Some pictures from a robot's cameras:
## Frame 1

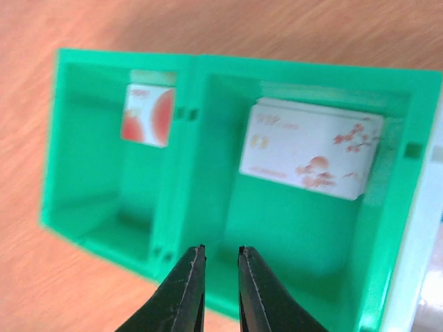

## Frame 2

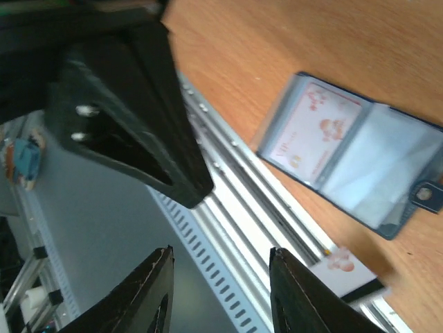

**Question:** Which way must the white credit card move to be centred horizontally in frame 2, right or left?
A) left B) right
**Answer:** A)

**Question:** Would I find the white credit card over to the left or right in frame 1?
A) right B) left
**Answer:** A)

